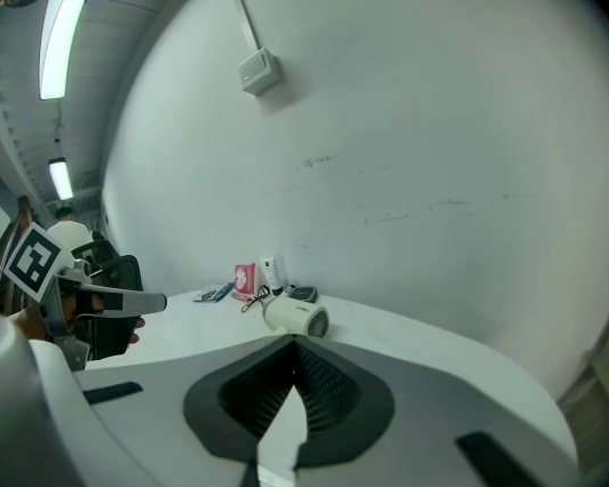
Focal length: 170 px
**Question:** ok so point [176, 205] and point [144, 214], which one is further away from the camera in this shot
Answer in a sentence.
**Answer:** My answer is point [144, 214].

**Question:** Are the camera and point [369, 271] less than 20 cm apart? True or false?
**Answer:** false

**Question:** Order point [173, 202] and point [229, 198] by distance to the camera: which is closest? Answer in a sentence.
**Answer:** That would be point [229, 198].

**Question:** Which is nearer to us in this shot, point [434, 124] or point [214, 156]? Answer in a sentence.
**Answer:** Point [434, 124] is closest.

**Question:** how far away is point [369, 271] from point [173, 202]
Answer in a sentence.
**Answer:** I'd say 81.5 cm.

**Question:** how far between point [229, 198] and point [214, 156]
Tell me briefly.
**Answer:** Just about 14.6 cm.

